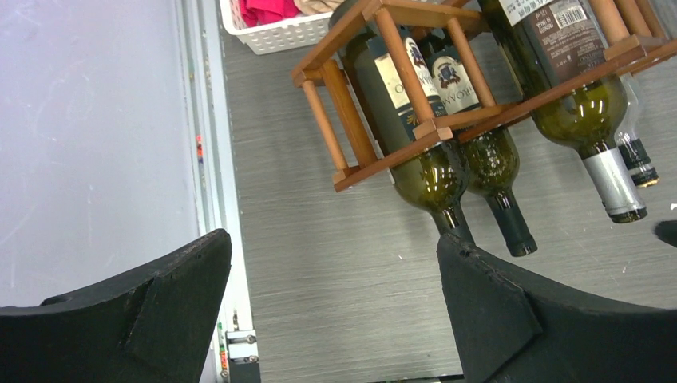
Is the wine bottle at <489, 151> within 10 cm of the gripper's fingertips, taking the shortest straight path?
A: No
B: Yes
A
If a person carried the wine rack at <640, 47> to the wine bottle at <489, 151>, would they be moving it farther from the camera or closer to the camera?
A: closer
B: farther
B
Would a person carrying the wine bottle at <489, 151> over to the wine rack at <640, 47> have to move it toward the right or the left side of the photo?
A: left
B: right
B
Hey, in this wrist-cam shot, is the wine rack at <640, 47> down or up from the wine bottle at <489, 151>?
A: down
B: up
B
